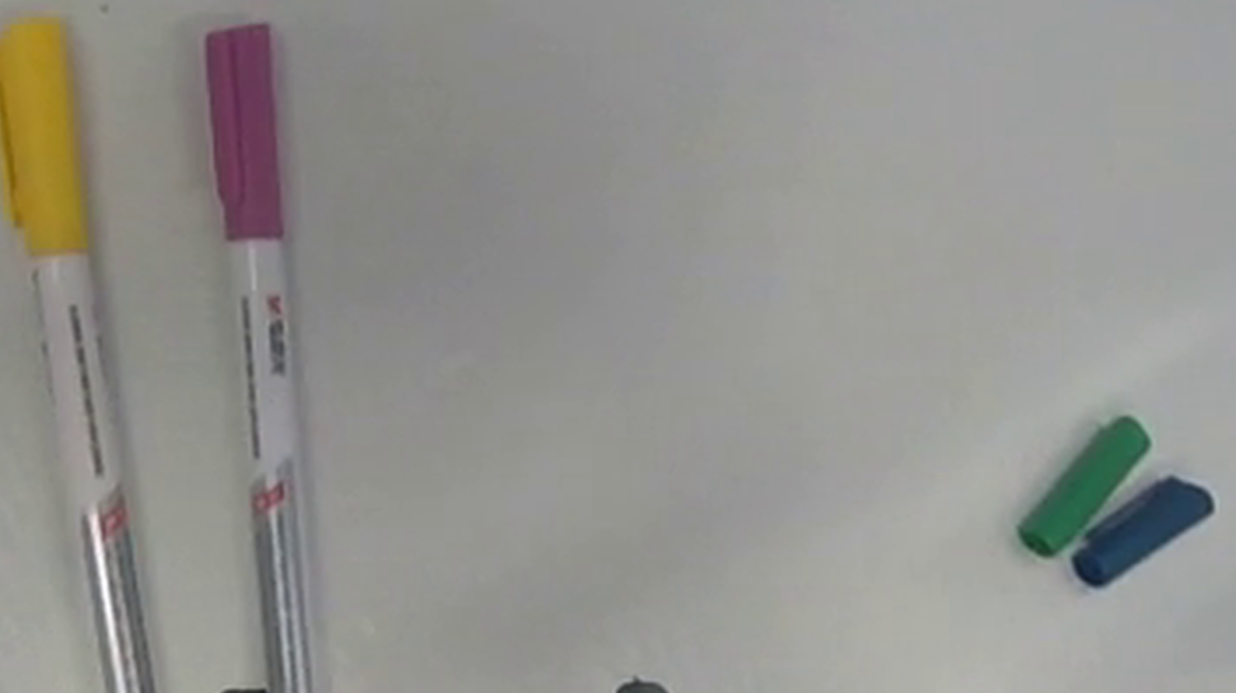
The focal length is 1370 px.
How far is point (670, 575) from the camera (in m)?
0.30
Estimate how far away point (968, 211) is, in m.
0.33
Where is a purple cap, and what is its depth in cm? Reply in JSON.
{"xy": [239, 54], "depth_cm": 25.2}
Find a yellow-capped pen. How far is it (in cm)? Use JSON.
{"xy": [29, 68], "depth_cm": 23.8}
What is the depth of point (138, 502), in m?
0.26
